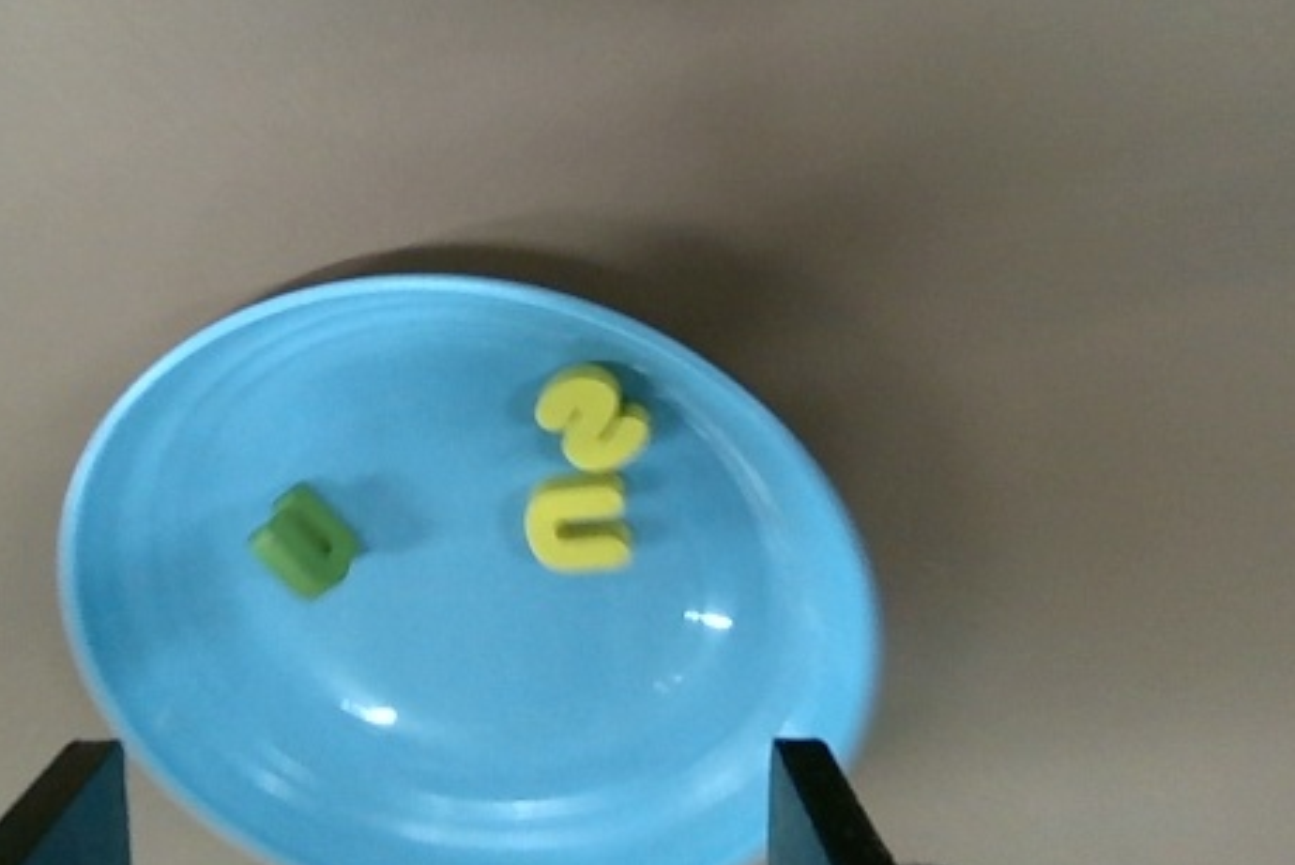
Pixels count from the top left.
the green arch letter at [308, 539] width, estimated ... 0.023 metres.
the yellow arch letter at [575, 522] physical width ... 0.022 metres.
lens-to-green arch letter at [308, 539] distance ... 0.260 metres.
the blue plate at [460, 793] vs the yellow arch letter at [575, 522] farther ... The blue plate.
